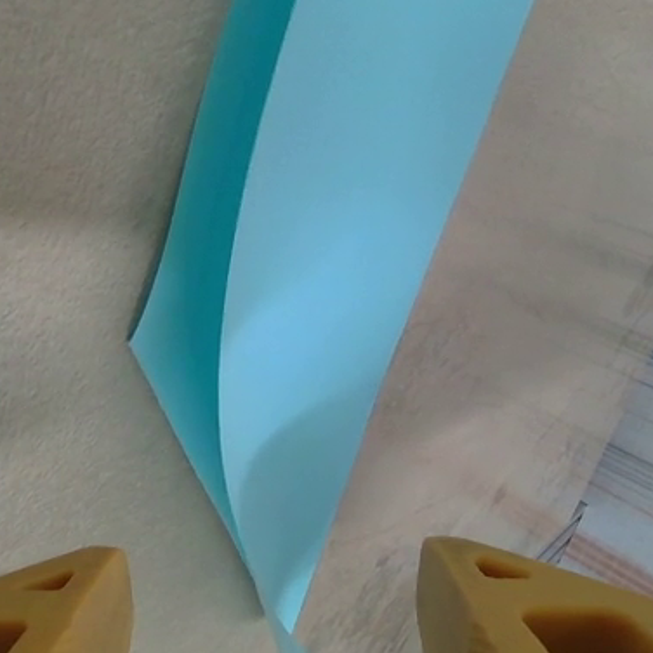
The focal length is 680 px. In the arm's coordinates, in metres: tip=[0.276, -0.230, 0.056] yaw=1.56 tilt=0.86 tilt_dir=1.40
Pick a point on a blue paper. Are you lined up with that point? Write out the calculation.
Blue paper: pixel (370, 35)
Where the gripper would land if lowered straight down: (86, 432)
Gap right in the picture ≈ 0.070 m
Gap up in the picture ≈ 0.056 m
Picture right, in the arm's axes = (cos(yaw), sin(yaw)) = (cos(1.56), sin(1.56)) = (0.011, 1.000)
Picture up, in the arm's axes = (-sin(yaw), cos(yaw)) = (-1.000, 0.011)
Move = gap right * picture right + gap up * picture up = 0.070 * (0.011, 1.000) + 0.056 * (-1.000, 0.011) = (-0.055, 0.071) m
Goal = tip + move = (0.276, -0.230) + (-0.055, 0.071) = (0.221, -0.159) m
Distance to move = sqrt((-0.055)^2 + 0.071^2) = 0.090 m
Lined up (within 0.02 m)? 0.090 >= 0.02, so no
